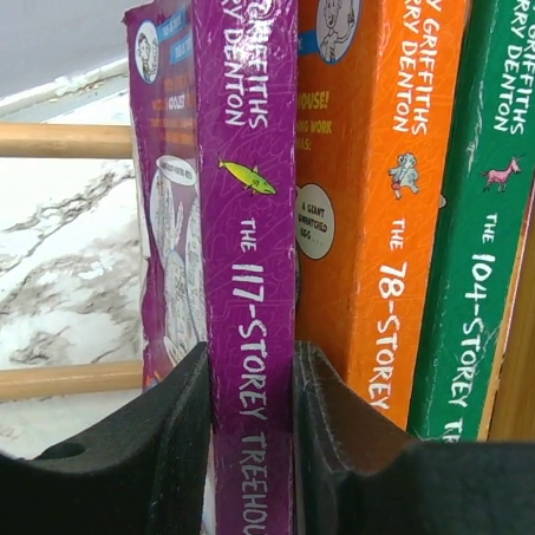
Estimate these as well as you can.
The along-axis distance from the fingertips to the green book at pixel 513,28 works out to 1.7in.
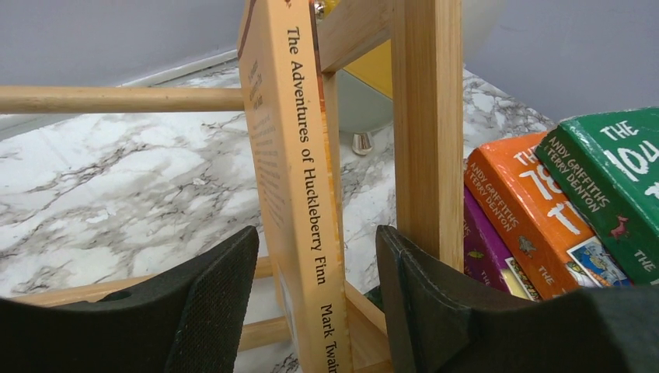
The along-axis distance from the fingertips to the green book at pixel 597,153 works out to 0.9in.
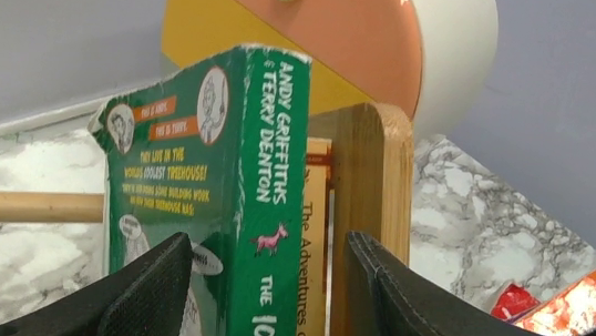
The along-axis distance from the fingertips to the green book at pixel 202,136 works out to 1.0in.
